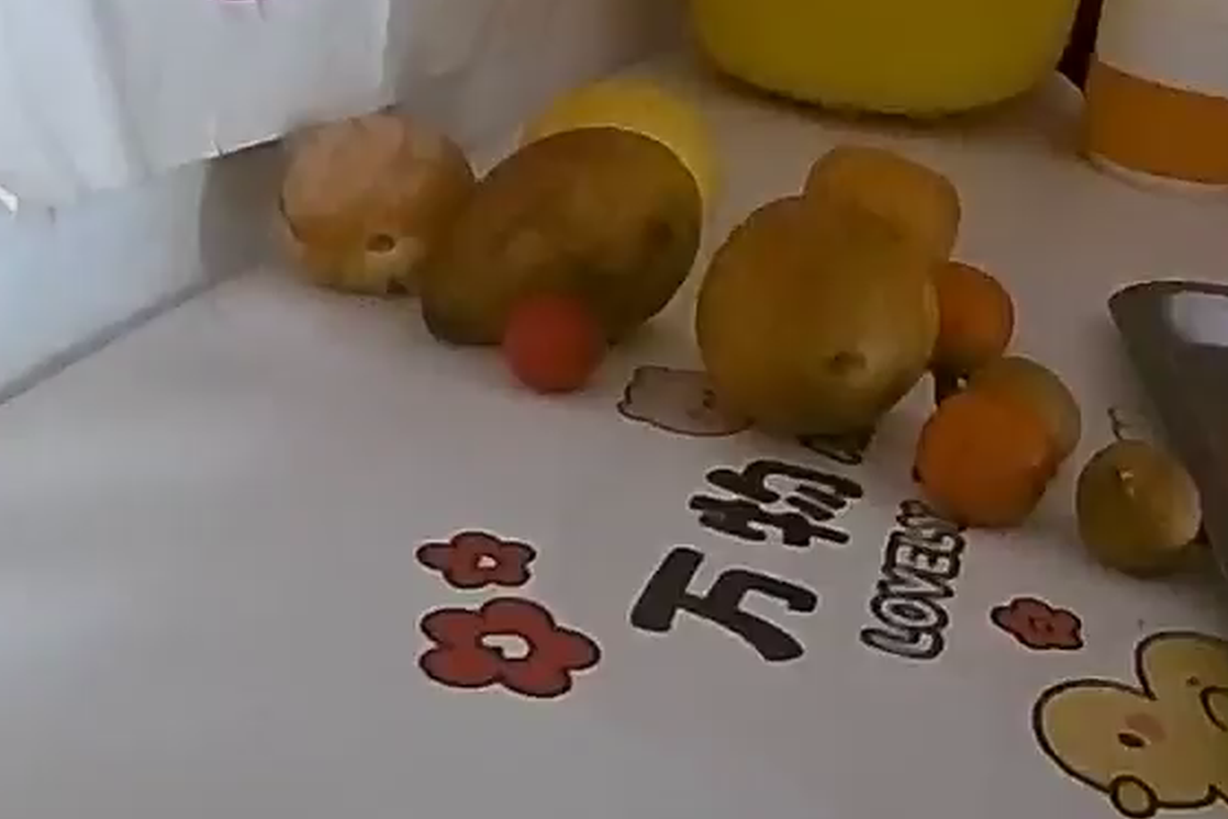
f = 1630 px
In standard image coordinates, where y grows downward, which of the small red fruit seen at column 556, row 348 or the orange-and-white cup seen at column 1191, row 29 has the smaller y value? Answer: the orange-and-white cup
In the camera's image, would moving the round tan fruit seen at column 813, row 308 straight to the right head it toward the orange-and-white cup seen at column 1191, row 29? Answer: yes
Starting at the orange-and-white cup seen at column 1191, row 29 in the picture, which horizontal direction leads toward the round tan fruit seen at column 813, row 308, left or right? Answer: left
If someone accidentally deleted half the image and the yellow bowl seen at column 813, row 1 survived, which half went, left or right? Answer: left
Of two statements, 'the yellow bowl seen at column 813, row 1 is left of the centre' and 'the yellow bowl seen at column 813, row 1 is right of the centre', which is true, the first or the second? Answer: the second
